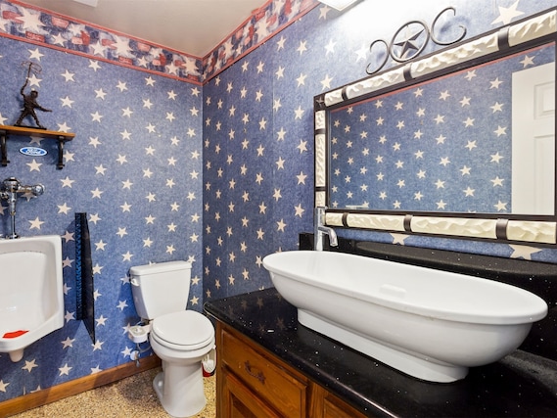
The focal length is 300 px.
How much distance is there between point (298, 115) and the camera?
1.59 meters

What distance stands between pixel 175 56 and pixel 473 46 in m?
2.02

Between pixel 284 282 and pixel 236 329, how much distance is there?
9.7 inches

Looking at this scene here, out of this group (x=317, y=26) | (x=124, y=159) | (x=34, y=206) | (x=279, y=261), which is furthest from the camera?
(x=124, y=159)

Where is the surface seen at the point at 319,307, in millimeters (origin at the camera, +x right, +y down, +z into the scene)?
(114, 276, 853)

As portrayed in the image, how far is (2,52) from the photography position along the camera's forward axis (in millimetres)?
1658

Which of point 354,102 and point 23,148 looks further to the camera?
point 23,148

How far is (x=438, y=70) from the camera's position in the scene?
1045mm

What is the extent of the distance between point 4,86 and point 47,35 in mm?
403

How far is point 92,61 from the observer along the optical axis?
1.93 metres

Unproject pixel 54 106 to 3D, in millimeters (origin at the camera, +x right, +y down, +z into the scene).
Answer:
(-1379, -632, 1810)

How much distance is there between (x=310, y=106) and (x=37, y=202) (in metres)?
1.69

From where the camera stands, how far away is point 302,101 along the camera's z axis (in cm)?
156

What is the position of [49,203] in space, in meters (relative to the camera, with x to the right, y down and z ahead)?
(-1.41, -0.04, 1.81)

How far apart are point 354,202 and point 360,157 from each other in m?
0.19

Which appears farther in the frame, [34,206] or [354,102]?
[34,206]

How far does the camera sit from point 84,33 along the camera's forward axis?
1895mm

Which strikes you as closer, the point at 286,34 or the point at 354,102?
the point at 354,102

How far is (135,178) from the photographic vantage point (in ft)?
6.95

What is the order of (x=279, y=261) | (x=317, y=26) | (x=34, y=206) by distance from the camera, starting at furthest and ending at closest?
(x=34, y=206) > (x=317, y=26) > (x=279, y=261)

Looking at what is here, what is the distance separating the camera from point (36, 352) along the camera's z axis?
1.79m

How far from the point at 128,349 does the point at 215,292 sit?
28.3 inches

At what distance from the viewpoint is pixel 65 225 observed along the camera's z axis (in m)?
1.86
